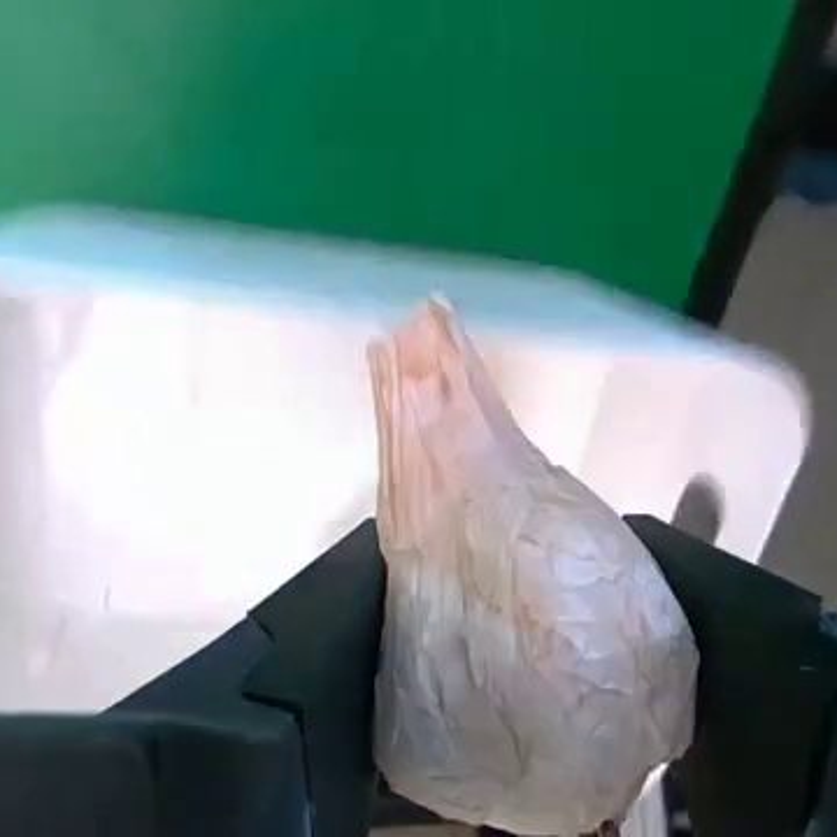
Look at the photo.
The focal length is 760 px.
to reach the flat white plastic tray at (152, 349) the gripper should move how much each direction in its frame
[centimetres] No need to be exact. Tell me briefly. 9 centimetres left, 0 centimetres up and 11 centimetres forward in the hand's frame.
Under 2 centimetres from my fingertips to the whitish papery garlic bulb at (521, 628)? no
